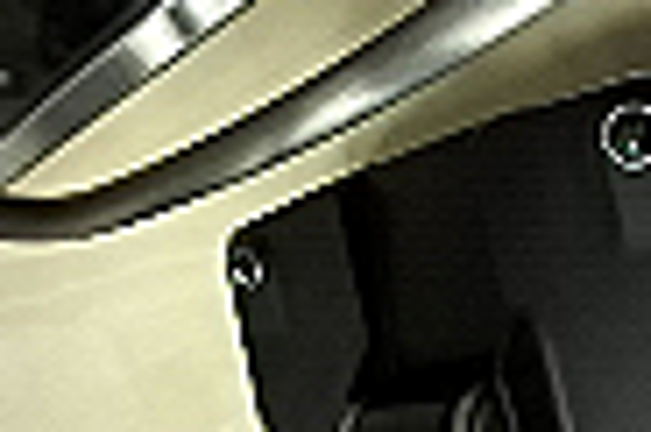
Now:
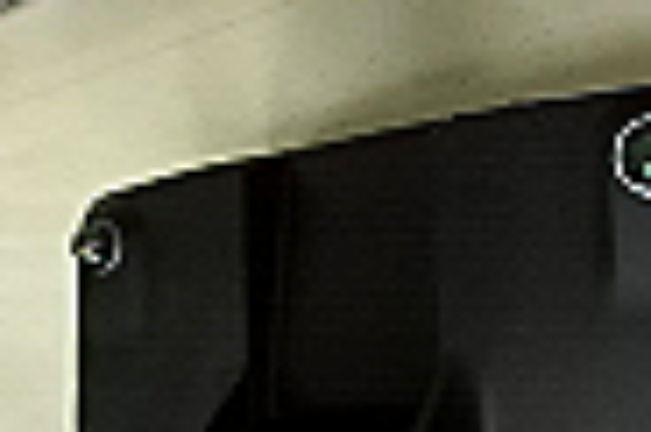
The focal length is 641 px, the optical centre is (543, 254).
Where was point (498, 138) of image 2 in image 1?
[517, 137]
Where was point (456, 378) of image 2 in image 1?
[519, 325]
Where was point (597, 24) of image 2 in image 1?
[595, 5]
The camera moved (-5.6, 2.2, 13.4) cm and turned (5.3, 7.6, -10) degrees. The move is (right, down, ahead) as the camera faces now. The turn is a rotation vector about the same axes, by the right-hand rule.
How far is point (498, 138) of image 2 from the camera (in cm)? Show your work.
In image 1: (517, 137)
Lens distortion: small
With the camera's turn undone = (517, 137) rotated by (-5.3, -7.6, 10) degrees = (448, 186)
Disparity in x = 448 - 498 = -50 px
Pixels from centre = 448 - 543 = -95 px
Depth = (focal length * move right - pixels from centre * move ahead) / disparity = (641 * (-5.6) - (-95) * 13.4) / (-50) = (-3589.6 - (-1273)) / (-50) = -2316.6 / (-50) = 46.3 cm
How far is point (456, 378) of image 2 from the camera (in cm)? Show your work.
In image 1: (519, 325)
Lens distortion: small
With the camera's turn undone = (519, 325) rotated by (-5.3, -7.6, 10) degrees = (415, 374)
Disparity in x = 415 - 456 = -41 px
Pixels from centre = 415 - 543 = -128 px
Depth = (focal length * move right - pixels from centre * move ahead) / disparity = (641 * (-5.6) - (-128) * 13.4) / (-41) = (-3589.6 - (-1715.2)) / (-41) = -1874.4 / (-41) = 45.7 cm
